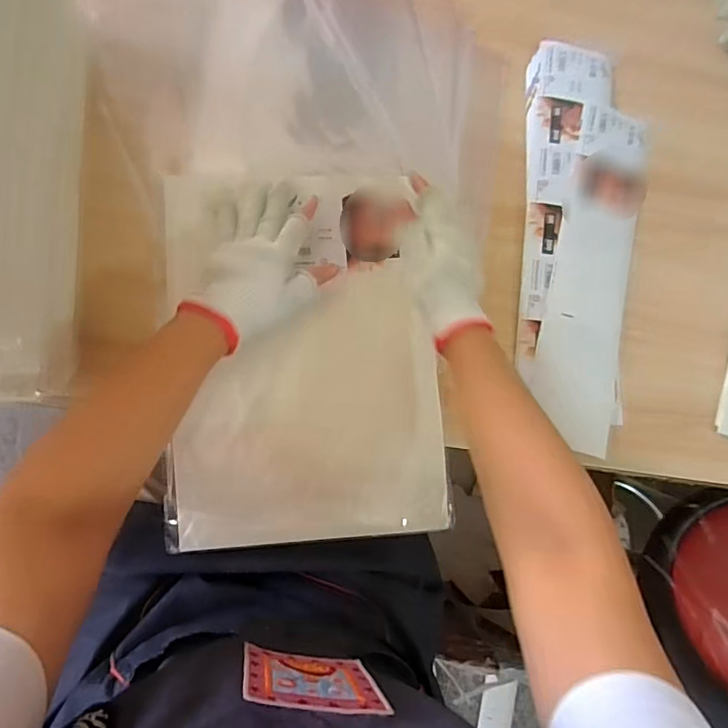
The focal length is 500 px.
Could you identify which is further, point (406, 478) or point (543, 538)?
point (406, 478)

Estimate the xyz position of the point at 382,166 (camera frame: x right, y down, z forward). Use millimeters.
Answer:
(16, -213, 557)

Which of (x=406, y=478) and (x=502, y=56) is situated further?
(x=502, y=56)

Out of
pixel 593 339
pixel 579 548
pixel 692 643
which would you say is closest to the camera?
pixel 579 548

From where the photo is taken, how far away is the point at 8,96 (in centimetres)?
31.8

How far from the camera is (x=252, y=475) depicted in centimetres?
47.8

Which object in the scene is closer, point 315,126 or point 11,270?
point 11,270

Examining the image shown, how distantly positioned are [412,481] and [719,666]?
64.9cm

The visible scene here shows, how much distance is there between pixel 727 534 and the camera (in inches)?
32.75

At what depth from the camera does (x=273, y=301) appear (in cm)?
45.2

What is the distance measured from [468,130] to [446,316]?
26.8 cm

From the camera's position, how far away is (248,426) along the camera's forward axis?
47.8 cm

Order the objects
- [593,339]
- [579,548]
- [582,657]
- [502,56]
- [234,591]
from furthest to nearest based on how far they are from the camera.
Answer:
[502,56] > [593,339] > [234,591] > [579,548] > [582,657]

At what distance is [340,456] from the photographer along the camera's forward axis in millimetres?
496

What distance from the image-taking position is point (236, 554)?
0.490 metres

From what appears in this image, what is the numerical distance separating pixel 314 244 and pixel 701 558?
30.82 inches

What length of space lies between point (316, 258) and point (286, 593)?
13.45 inches

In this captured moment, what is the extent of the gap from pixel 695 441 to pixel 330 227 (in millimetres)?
463

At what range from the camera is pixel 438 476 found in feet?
1.653

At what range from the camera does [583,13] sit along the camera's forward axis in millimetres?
662

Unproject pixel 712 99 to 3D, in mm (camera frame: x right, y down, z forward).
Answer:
(413, -314, 652)

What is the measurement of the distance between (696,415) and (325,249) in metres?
0.448

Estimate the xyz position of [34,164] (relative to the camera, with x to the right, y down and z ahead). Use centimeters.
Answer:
(-24.0, -14.4, 35.2)
